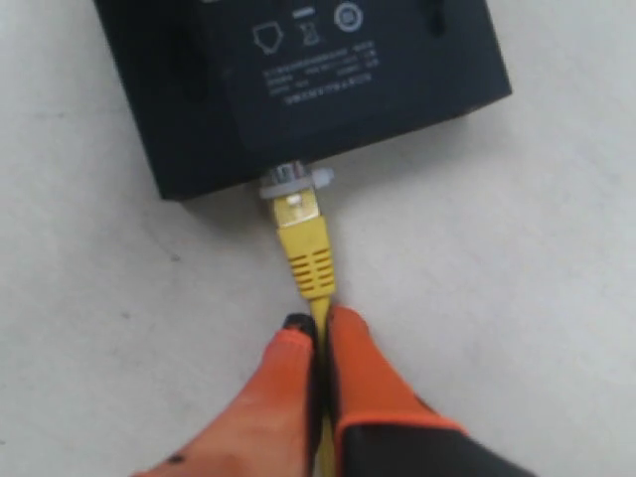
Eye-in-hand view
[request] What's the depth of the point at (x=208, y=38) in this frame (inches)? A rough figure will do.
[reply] 4
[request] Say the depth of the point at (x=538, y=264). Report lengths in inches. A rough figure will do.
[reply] 6
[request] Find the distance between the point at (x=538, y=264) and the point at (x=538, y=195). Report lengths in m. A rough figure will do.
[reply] 0.02
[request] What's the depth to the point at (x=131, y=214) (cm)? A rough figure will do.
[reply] 12
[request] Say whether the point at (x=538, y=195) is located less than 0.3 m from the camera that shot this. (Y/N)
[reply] Y
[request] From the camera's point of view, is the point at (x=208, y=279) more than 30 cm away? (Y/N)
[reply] N
